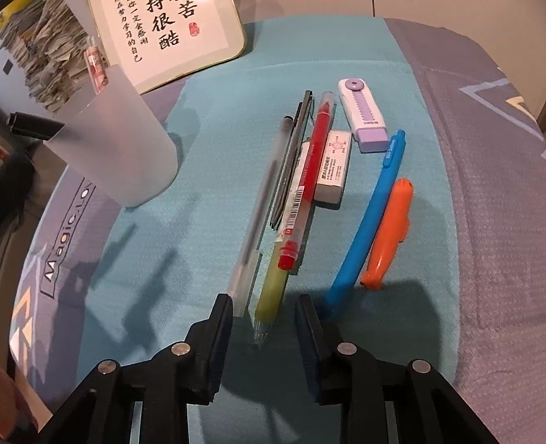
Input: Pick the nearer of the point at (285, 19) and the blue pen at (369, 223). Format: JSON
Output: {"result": "blue pen at (369, 223)"}
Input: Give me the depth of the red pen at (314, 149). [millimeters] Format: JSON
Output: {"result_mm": 152}
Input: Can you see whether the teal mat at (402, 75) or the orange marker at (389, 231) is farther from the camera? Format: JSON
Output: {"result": "teal mat"}
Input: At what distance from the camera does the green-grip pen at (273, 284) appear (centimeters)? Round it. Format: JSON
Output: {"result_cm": 12}
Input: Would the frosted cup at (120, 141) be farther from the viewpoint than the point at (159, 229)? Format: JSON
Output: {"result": false}
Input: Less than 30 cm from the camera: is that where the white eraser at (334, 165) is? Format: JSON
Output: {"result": true}
